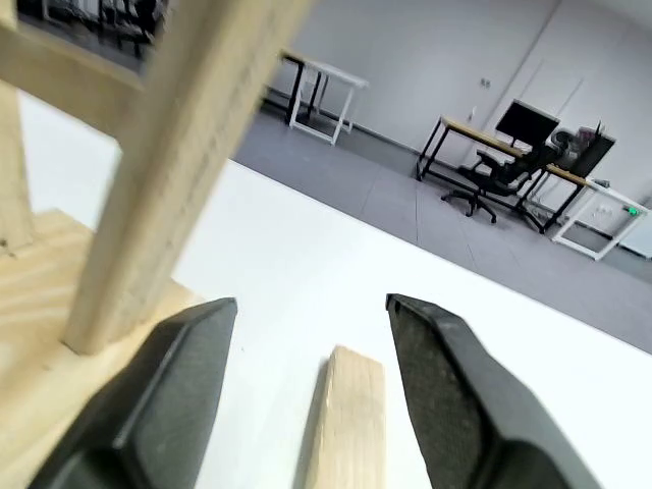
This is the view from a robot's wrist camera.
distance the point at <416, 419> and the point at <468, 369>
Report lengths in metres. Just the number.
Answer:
0.028
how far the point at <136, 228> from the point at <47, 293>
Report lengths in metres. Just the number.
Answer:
0.096
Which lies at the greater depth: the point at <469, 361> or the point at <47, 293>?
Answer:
point at <47, 293>
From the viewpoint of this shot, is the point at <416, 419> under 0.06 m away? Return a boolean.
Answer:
False
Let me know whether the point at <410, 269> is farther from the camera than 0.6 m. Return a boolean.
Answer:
False
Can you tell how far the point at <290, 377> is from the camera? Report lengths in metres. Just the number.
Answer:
0.194
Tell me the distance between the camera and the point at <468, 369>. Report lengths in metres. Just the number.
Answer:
0.060
